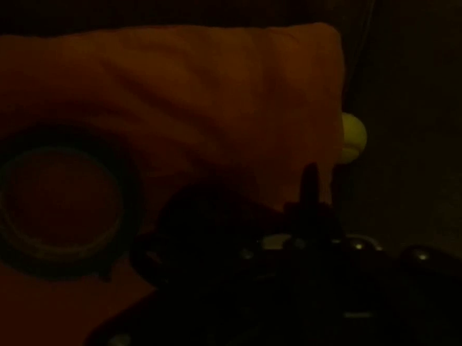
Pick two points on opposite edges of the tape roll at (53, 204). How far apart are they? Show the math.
Real size: about 10.5 cm
Edge pixels: (34, 275), (74, 129)
Size in pixels = sqrt((74 - 34)^2 + (275 - 129)^2) = 151 px
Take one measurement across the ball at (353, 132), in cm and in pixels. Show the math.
Real size: about 5.1 cm
Edge pixels: (351, 161), (355, 116)
Size in pixels = sqrt((355 - 351)^2 + (161 - 116)^2) = 45 px
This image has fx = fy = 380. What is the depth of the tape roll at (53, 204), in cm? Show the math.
Distance = focal length * real size / size in pixels = 380 * 10.5 / 151 = 26.4 cm
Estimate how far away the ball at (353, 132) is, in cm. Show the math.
Distance = focal length * real size / size in pixels = 380 * 5.1 / 45 = 43.1 cm
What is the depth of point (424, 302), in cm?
9.3
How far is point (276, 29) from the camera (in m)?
0.33
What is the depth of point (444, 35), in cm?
35.8
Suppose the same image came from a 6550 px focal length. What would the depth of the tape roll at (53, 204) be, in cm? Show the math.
Distance = focal length * real size / size in pixels = 6550 * 10.5 / 151 = 455.5 cm
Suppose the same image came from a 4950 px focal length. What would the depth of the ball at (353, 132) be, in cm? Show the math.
Distance = focal length * real size / size in pixels = 4950 * 5.1 / 45 = 561.0 cm
